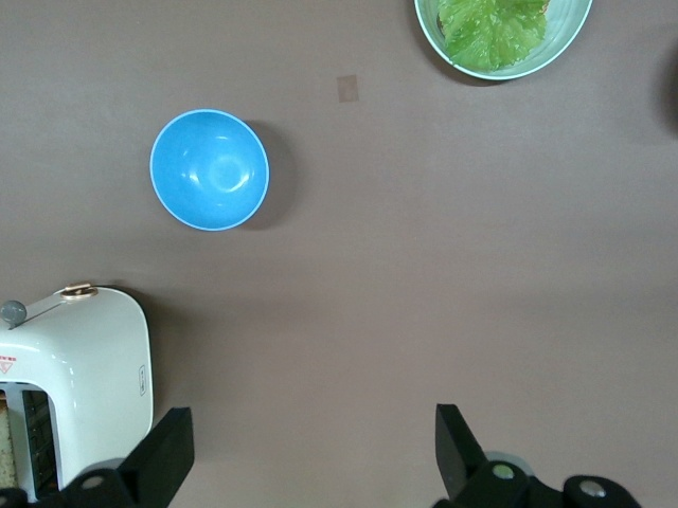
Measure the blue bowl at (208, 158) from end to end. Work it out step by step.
Actual size ~ 13.6 cm
Edge pixels: (209, 109), (209, 230)
Apparent size = 230 - 109 = 121 px
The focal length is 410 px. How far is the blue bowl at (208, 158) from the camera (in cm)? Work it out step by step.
Distance = focal length * actual size / apparent size = 410 * 13.6 / 121 = 46.1 cm
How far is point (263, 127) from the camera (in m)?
0.505
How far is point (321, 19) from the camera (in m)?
0.477
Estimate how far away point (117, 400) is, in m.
0.486
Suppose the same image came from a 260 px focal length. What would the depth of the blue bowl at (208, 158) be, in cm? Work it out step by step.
Distance = focal length * actual size / apparent size = 260 * 13.6 / 121 = 29.2 cm
